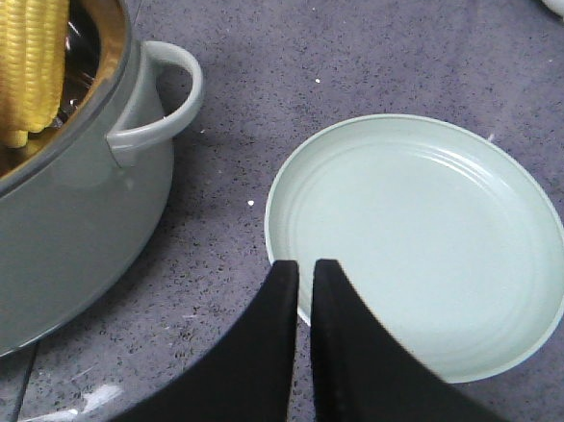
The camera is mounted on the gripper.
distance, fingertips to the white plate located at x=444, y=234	23.9 centimetres.
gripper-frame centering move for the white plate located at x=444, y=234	9.8 centimetres to the right; 8.8 centimetres down.
